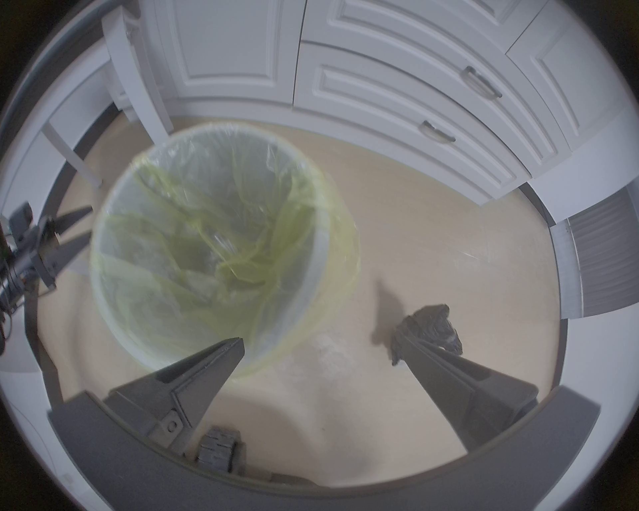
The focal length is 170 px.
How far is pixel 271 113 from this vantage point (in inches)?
16.43

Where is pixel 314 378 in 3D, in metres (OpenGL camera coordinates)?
(-0.011, -0.248, -0.307)

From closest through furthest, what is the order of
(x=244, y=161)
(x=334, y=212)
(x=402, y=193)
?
(x=334, y=212) < (x=244, y=161) < (x=402, y=193)

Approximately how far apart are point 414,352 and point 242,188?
22.7 cm

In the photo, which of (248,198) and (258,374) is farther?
(258,374)

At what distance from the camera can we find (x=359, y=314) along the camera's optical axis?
35.8 cm

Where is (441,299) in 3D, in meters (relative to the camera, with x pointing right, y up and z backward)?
(0.333, -0.118, -0.405)

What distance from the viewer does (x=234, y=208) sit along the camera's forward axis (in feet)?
0.706

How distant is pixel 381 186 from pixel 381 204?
0.064 meters

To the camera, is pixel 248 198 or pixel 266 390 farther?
pixel 266 390

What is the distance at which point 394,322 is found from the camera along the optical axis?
1.202ft

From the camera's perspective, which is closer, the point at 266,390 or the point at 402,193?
the point at 266,390

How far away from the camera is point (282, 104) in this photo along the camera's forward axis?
387mm

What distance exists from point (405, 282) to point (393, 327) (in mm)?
112

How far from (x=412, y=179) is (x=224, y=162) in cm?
55.0

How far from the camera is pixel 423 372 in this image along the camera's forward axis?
66 mm

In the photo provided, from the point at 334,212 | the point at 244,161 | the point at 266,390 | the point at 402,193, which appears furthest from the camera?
the point at 402,193

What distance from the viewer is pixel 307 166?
0.459ft

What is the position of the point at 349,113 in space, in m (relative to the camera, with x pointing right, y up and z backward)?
(0.081, 0.384, -0.381)

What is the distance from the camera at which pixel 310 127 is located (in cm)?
45.4

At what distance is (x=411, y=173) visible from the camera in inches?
19.84

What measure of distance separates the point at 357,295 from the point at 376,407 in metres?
0.273

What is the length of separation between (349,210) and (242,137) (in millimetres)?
318
